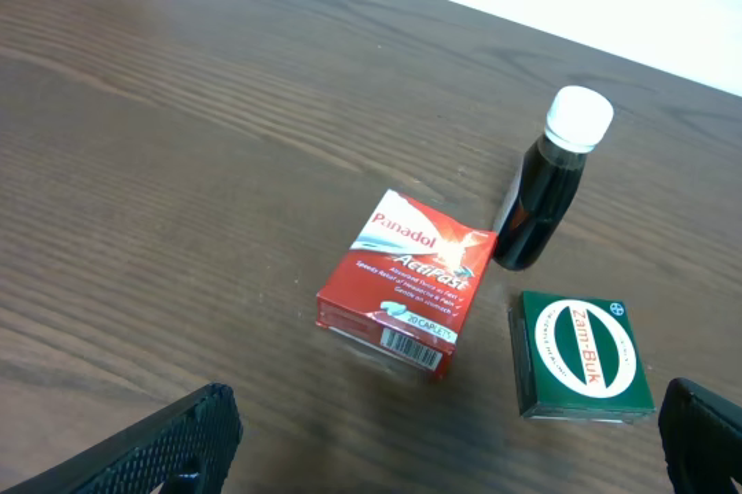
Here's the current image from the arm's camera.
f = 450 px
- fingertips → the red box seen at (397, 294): 13 centimeters
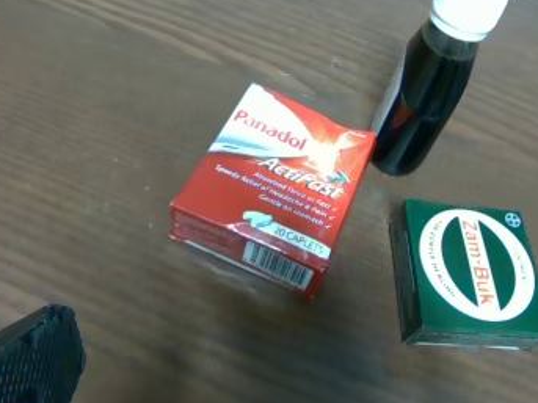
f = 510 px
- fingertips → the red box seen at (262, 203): 13 centimeters
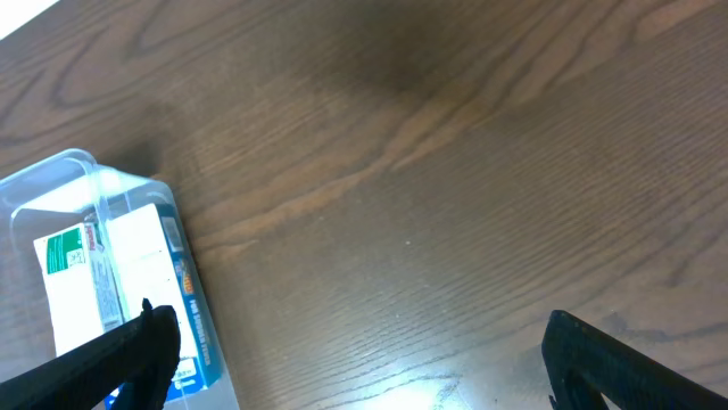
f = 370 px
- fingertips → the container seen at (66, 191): 35 centimeters
